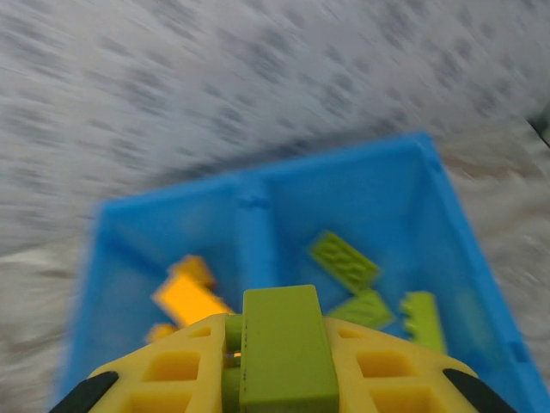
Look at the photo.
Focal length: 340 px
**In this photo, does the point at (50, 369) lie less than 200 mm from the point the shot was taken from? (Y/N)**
N.

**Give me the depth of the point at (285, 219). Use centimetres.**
34.1

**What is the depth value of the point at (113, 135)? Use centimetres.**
33.7

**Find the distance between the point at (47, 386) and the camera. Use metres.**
0.351

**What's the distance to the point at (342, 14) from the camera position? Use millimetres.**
271

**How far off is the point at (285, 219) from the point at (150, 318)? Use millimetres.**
171

